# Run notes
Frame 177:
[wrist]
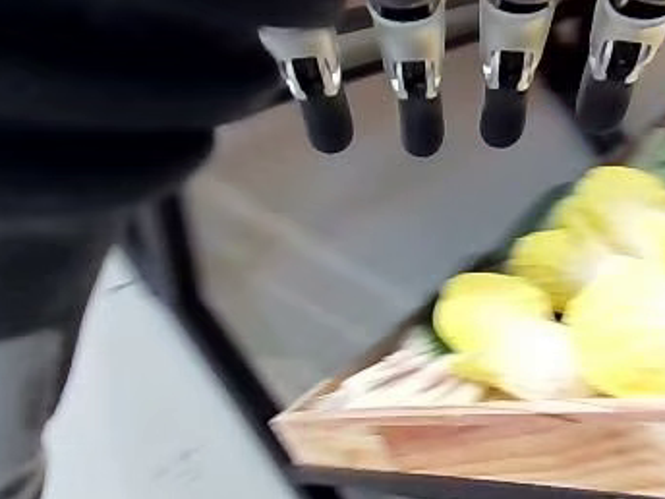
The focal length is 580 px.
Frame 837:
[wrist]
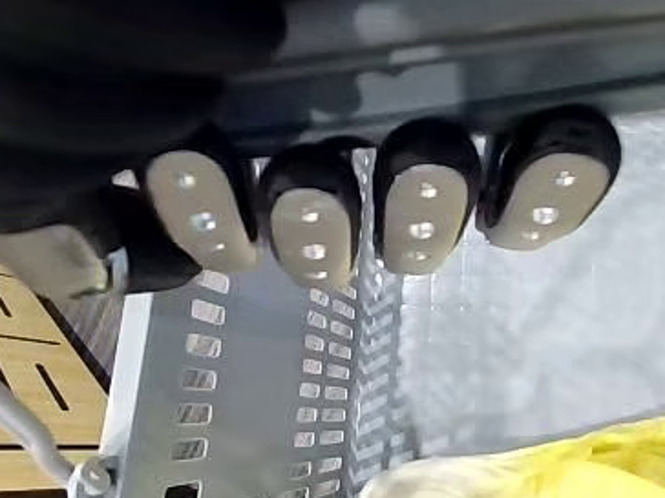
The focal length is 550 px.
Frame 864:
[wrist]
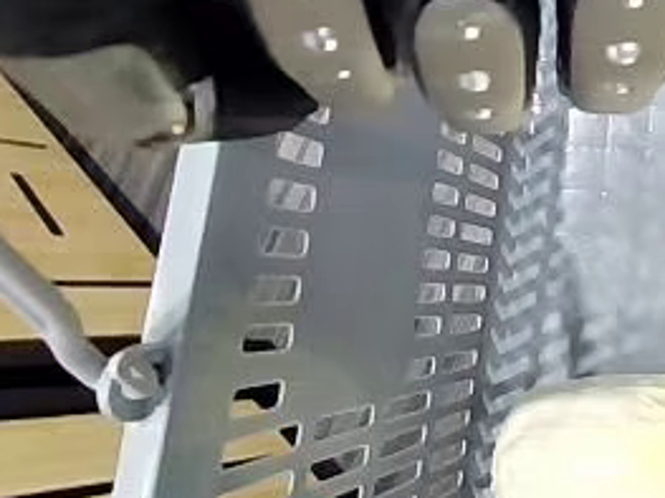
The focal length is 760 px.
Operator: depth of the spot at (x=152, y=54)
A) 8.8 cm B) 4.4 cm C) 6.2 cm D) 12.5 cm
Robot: A) 8.8 cm
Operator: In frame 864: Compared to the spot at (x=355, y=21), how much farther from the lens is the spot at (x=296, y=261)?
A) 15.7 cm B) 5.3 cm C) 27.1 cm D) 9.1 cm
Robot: A) 15.7 cm
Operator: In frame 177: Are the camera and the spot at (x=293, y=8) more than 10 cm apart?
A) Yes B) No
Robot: B) No
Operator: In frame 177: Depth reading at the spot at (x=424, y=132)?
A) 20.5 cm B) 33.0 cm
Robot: A) 20.5 cm
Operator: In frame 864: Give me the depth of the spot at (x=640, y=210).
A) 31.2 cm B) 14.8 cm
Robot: A) 31.2 cm
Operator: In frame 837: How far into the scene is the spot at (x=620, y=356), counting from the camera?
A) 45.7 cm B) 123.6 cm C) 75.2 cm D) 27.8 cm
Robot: D) 27.8 cm
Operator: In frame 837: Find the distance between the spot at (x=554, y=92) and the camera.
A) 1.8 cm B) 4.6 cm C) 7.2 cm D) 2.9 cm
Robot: C) 7.2 cm
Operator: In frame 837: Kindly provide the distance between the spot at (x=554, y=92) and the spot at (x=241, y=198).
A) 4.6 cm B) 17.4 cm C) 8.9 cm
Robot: A) 4.6 cm
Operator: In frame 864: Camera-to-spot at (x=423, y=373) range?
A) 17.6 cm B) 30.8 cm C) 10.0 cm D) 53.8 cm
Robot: B) 30.8 cm
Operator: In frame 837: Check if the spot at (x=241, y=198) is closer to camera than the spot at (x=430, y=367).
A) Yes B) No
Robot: A) Yes
